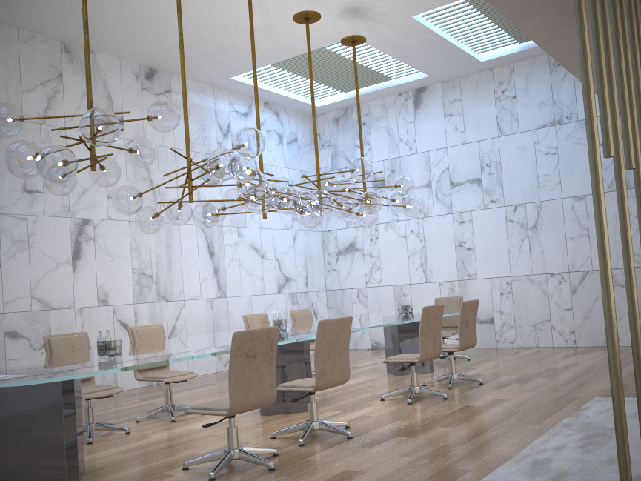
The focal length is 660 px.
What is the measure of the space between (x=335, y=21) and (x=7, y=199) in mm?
4996

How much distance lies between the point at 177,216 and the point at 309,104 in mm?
7204

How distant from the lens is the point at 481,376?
8366 millimetres

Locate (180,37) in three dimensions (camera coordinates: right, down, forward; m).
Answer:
(-1.33, -1.93, 6.31)

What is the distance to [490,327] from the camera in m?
11.8

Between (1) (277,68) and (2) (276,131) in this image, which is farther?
(2) (276,131)

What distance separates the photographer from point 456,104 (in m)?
12.3

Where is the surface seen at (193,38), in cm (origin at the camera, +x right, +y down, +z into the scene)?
(-183, -291, 957)

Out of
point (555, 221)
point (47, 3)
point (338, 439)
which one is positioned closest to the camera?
point (338, 439)

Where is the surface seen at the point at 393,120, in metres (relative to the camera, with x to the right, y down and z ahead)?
(1.44, -2.37, 13.04)

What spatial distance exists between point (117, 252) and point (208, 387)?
7.89ft

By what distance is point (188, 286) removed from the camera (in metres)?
10.7

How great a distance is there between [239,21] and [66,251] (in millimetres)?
3946

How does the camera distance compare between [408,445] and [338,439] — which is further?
[338,439]

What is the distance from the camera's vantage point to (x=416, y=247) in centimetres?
1268

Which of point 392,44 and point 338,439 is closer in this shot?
point 338,439

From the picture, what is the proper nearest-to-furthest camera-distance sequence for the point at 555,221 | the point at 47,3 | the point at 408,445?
the point at 408,445 → the point at 47,3 → the point at 555,221

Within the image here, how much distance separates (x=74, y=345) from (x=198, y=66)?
570cm

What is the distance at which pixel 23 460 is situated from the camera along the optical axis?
175 inches

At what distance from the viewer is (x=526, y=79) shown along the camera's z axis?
11.5m

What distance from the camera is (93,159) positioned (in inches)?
211

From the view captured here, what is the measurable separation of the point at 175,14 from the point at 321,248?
6371 millimetres

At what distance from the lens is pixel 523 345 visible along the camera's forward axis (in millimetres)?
11416
